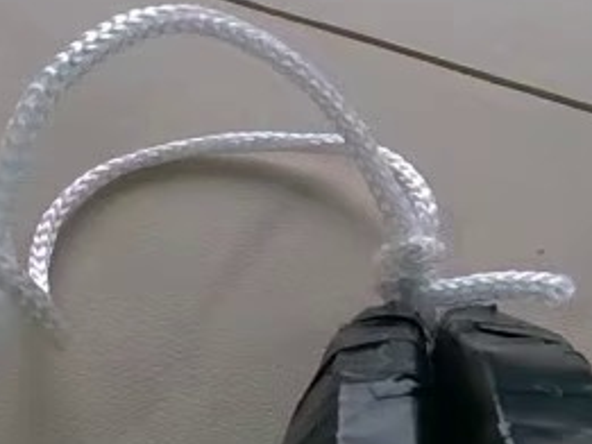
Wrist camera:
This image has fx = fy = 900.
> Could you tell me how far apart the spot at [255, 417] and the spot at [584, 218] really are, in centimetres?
5.0 centimetres
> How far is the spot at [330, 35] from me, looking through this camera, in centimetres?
14.1 centimetres
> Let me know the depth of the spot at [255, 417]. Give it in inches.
4.2 inches
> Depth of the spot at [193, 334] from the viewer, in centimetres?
11.5 centimetres
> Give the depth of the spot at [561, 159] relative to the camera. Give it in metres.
0.123 metres
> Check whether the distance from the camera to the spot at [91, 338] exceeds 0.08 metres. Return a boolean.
True
